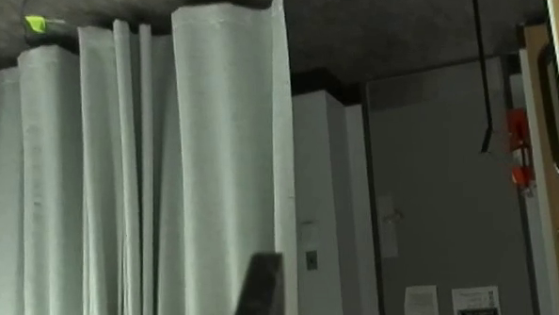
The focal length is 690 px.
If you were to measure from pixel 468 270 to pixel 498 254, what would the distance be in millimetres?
199

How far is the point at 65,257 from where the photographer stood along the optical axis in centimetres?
308.5

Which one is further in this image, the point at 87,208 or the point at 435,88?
the point at 435,88

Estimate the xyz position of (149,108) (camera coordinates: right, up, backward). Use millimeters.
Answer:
(-575, 213, -3136)

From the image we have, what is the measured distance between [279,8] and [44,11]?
0.982m

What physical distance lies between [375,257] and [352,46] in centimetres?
125.8

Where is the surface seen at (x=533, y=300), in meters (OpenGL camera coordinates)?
(1.453, -0.817, -3.828)

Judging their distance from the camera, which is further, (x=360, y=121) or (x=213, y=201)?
(x=360, y=121)

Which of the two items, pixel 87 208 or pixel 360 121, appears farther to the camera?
pixel 360 121

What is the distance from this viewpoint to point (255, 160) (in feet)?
9.847

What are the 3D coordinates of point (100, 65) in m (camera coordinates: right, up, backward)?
(-0.799, 0.409, -3.191)

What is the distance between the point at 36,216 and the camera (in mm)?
3108

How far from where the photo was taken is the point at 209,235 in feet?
9.510

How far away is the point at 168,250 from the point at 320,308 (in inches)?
42.70

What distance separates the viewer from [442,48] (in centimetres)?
384.3

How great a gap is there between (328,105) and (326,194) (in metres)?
0.548

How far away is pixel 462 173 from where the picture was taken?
4.079 metres

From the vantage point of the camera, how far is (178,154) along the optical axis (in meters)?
3.102

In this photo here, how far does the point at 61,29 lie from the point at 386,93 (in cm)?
197.4

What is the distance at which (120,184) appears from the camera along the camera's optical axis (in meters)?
3.057

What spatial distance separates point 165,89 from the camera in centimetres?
320.2
